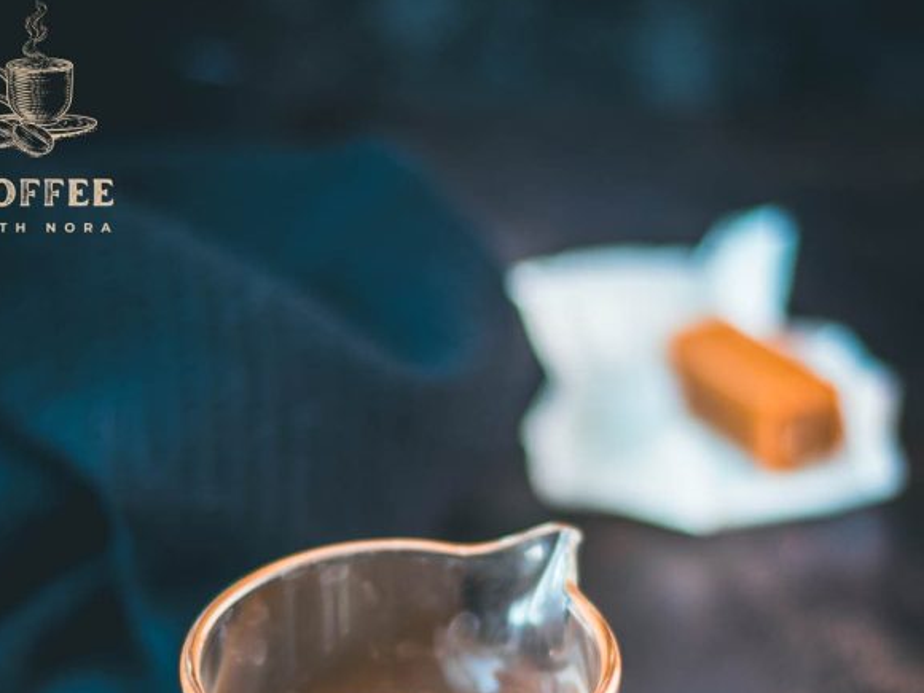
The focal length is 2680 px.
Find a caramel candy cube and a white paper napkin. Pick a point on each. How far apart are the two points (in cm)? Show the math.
Caramel candy cube: pixel (757, 395), depth ≈ 52.0 cm
White paper napkin: pixel (642, 403), depth ≈ 55.3 cm
Difference across the image ≈ 1.9 cm
Depth difference = 55.3 - 52.0 = 3.3 cm
Straight-line distance = sqrt(difference across the image^2 + depth difference^2) = sqrt(1.9^2 + 3.3^2) = 3.8 cm
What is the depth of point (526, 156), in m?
0.714
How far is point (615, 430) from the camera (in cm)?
54.7
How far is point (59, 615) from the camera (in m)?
0.465
